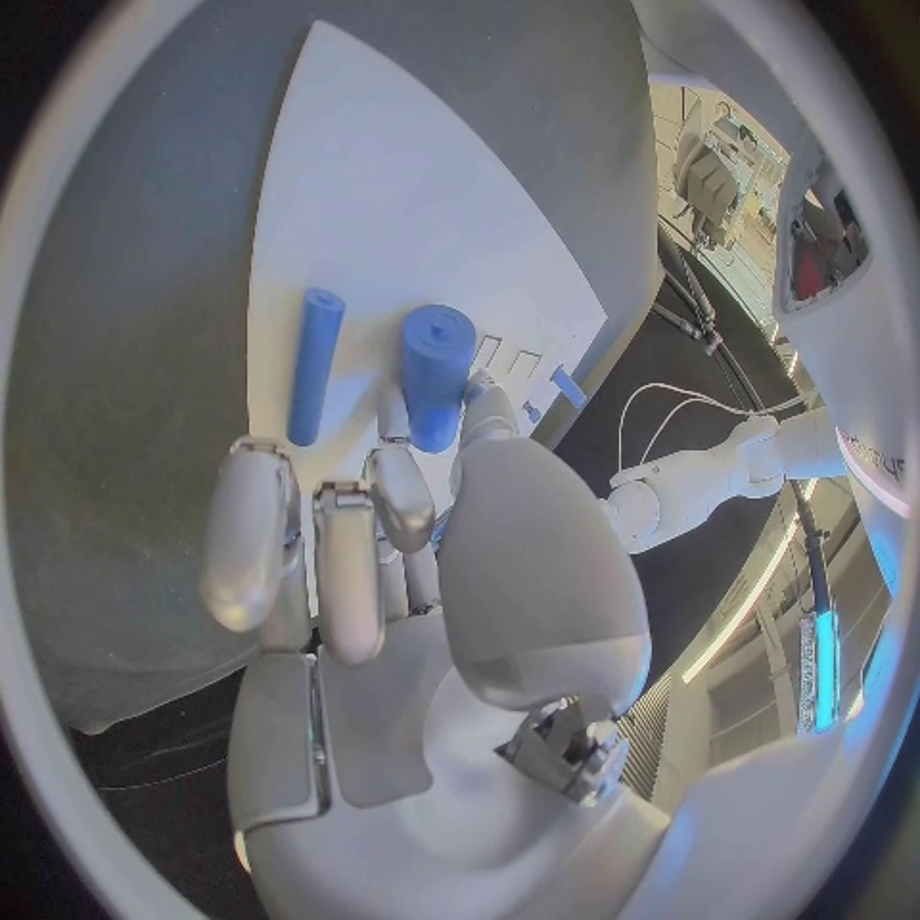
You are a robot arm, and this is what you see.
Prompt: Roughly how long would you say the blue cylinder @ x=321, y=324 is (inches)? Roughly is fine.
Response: 2 in

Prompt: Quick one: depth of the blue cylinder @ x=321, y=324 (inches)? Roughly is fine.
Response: 3 in

